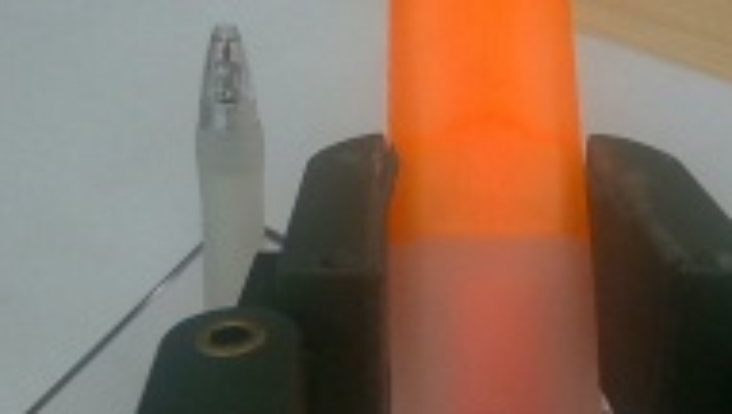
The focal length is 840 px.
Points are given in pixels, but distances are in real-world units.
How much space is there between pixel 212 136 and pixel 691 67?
261mm

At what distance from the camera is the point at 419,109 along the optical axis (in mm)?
106

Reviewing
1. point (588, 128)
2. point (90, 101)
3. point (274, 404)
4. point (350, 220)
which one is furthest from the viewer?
point (90, 101)

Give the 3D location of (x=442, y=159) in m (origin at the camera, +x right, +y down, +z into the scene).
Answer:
(0.010, -0.006, 0.103)

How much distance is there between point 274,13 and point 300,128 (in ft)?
0.254

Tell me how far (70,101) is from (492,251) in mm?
299

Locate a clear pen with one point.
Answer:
[228, 166]

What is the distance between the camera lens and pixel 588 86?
1.027 ft

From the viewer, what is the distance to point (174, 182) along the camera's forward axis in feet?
1.040

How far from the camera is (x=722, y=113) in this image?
0.291m

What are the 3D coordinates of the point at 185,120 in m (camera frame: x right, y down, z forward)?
(-0.071, -0.034, 0.339)

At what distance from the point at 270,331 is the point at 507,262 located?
1.37 inches

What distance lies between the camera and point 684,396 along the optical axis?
0.077m

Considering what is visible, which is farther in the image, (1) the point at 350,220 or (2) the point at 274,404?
(1) the point at 350,220

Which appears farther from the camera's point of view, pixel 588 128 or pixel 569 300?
pixel 588 128

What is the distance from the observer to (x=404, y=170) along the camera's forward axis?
4.09 inches

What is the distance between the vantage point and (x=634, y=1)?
1.220ft

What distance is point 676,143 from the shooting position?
0.939 feet

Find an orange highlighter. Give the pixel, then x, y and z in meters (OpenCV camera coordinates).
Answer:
[484,254], at (0.014, 0.006, 0.098)
